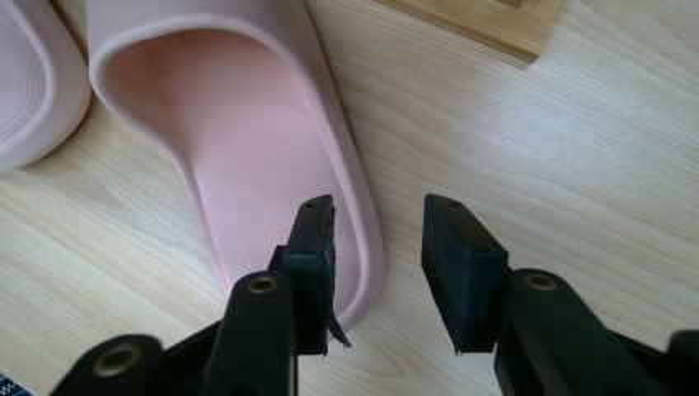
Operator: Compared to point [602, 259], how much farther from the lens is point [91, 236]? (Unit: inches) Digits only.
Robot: 1.2
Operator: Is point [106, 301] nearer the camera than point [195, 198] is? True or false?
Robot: false
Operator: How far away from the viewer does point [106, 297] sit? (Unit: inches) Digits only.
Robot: 8.3
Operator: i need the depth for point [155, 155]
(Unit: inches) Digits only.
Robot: 8.6
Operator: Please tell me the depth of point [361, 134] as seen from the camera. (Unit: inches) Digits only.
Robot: 8.1
